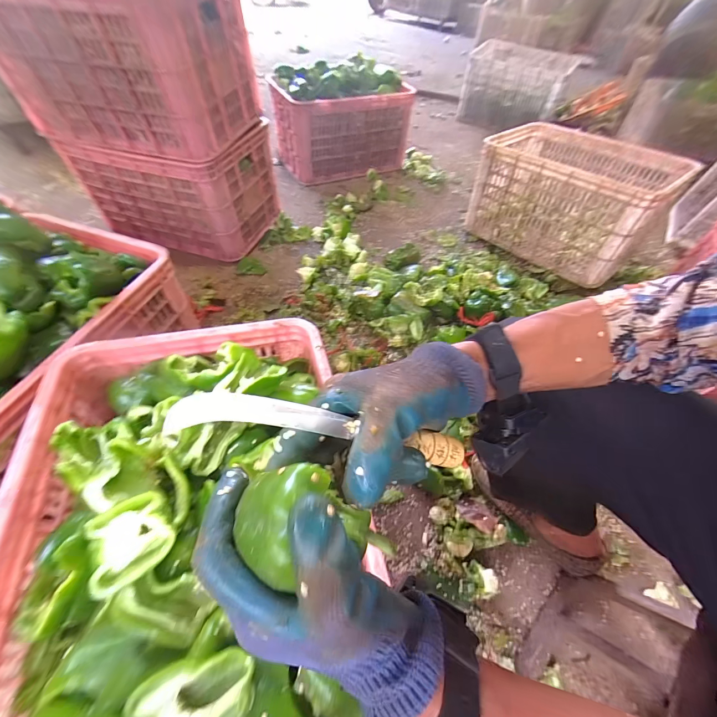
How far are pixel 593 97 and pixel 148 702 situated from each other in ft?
9.355

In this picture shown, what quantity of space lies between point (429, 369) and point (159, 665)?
325mm

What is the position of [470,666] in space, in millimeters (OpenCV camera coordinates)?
(63, 174, 181)

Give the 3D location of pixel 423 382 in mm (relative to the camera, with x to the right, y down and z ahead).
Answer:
(43, 16, 213)

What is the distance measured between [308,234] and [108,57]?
0.601 m

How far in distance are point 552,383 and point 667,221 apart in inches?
60.03

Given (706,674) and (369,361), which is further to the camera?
(369,361)

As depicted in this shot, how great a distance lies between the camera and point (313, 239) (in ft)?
3.659

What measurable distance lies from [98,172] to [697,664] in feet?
4.630

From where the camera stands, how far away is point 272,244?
1081 millimetres

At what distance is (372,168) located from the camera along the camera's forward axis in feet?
4.593

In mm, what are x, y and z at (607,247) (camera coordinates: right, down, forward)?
(704, -314, 903)

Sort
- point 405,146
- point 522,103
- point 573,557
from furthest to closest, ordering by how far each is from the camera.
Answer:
point 522,103 > point 405,146 > point 573,557

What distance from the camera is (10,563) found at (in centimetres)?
30.7

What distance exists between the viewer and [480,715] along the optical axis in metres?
0.171

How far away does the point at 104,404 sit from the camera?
48.6cm

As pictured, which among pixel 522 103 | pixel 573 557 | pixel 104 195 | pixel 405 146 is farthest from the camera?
pixel 522 103

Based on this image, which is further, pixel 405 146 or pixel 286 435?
pixel 405 146

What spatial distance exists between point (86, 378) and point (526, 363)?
573 millimetres

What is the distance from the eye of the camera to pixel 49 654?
0.306m

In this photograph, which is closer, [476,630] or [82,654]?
[82,654]

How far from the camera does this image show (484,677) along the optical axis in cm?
18.9

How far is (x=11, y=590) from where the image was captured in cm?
30.4
